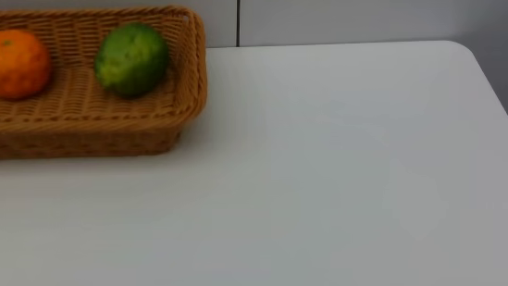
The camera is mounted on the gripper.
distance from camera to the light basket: 51.5 centimeters.
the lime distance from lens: 55.9 centimeters.
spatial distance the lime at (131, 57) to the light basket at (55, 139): 11.6 centimeters.
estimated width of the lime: 7.4 centimeters.
